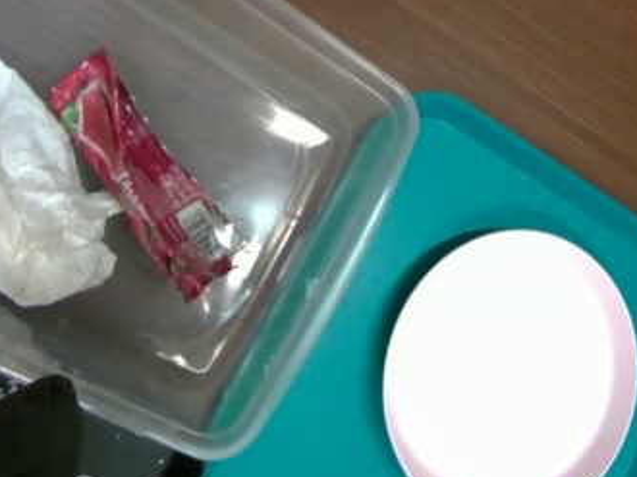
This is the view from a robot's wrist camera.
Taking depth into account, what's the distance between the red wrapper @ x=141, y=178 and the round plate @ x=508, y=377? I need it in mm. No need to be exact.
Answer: 261 millimeters.
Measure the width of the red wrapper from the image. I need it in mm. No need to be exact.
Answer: 35 millimeters.
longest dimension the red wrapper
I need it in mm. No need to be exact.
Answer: 128 millimeters.
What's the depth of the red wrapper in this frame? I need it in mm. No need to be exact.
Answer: 320 millimeters.
